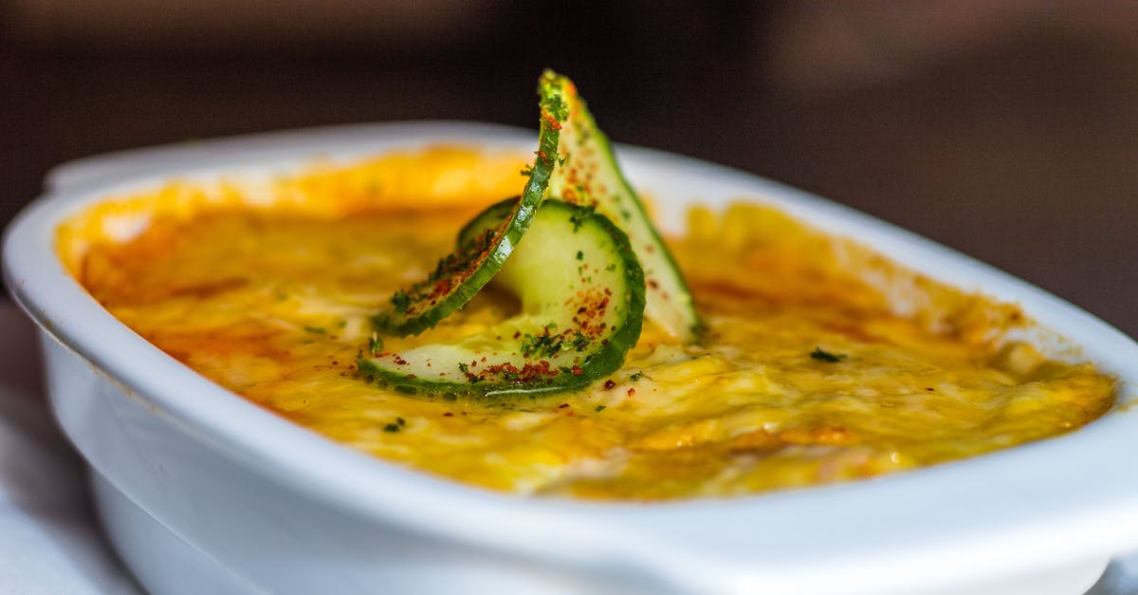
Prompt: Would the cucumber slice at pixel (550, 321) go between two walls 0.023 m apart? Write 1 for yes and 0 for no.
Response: 0

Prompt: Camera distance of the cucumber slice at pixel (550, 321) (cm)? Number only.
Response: 26.8

